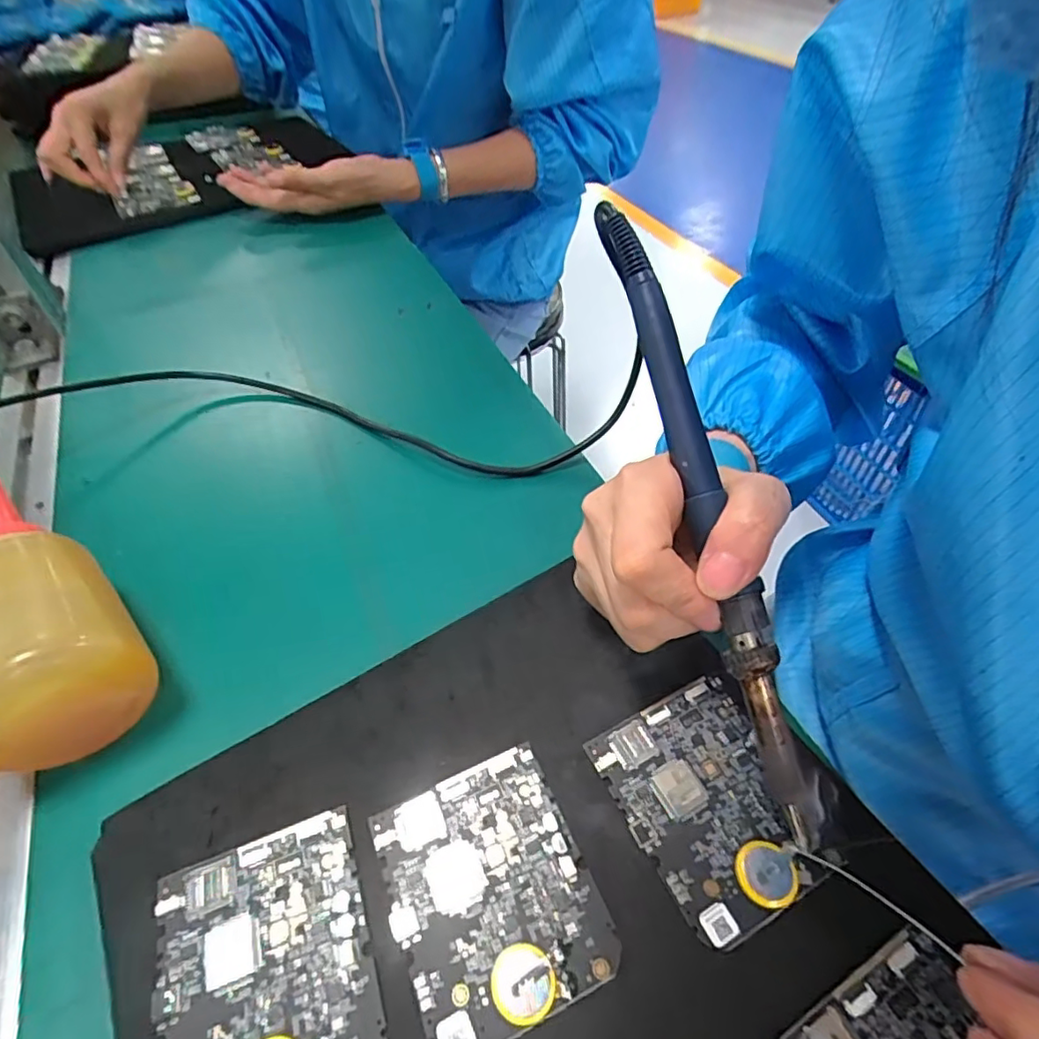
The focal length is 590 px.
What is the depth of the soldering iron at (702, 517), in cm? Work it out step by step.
Opposite edges: (604, 199), (812, 852)
Physical size across the view ≈ 25.3 cm
Apparent size = √((812 - 604)² + (852 - 199)²) = 685 px
Depth = focal length × physical size / apparent size = 590 × 25.3 / 685 = 21.8 cm
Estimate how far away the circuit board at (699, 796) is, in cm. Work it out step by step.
Opposite edges: (647, 707), (768, 924)
Physical size across the view ≈ 9.3 cm
Apparent size = √((768 - 647)² + (924 - 707)²) = 248 px
Depth = focal length × physical size / apparent size = 590 × 9.3 / 248 = 22.1 cm
